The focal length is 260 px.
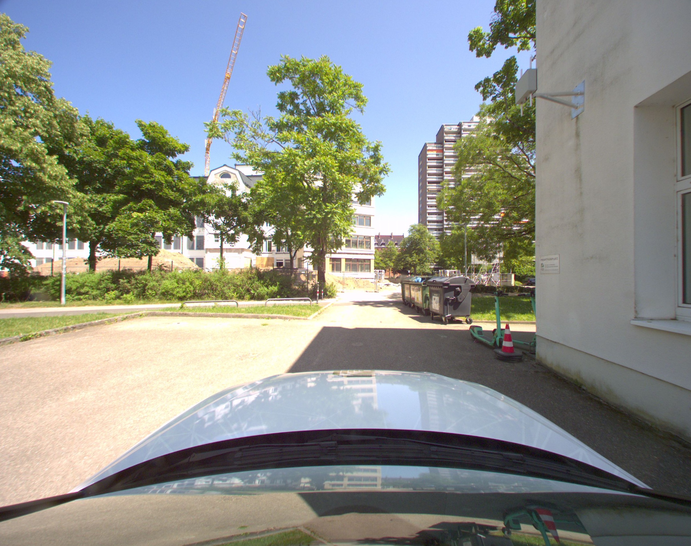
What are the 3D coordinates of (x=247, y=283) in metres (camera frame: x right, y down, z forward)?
(-5.85, 0.66, 14.72)

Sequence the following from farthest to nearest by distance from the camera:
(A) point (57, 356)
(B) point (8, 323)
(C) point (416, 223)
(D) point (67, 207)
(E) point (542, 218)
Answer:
(C) point (416, 223) > (D) point (67, 207) > (B) point (8, 323) > (A) point (57, 356) > (E) point (542, 218)

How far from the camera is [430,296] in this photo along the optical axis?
861 cm

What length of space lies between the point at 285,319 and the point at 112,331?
15.0ft

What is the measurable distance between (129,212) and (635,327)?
18.7 meters

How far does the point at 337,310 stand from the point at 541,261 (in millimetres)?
8374

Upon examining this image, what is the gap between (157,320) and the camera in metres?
8.56

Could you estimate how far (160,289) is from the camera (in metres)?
13.6

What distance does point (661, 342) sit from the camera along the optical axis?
2482 millimetres

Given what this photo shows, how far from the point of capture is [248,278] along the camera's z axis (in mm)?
14415

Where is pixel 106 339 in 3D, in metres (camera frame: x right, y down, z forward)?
(-5.86, 1.61, 6.21)

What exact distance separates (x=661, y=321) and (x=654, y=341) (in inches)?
18.2

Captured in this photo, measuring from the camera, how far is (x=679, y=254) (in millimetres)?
2813

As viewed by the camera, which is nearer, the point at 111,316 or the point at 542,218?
the point at 542,218

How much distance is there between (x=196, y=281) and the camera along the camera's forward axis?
14.3 meters

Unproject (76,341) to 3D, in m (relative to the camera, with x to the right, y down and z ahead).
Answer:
(-6.35, 1.60, 5.99)

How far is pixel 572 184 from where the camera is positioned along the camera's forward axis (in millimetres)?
3580

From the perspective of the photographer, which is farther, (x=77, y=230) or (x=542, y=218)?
(x=77, y=230)

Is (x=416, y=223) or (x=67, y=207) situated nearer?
(x=67, y=207)

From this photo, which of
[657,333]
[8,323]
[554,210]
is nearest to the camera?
[657,333]

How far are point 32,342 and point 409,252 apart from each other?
55.5 m

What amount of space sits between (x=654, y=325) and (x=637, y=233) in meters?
0.99

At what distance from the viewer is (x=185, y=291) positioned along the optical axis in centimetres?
1355
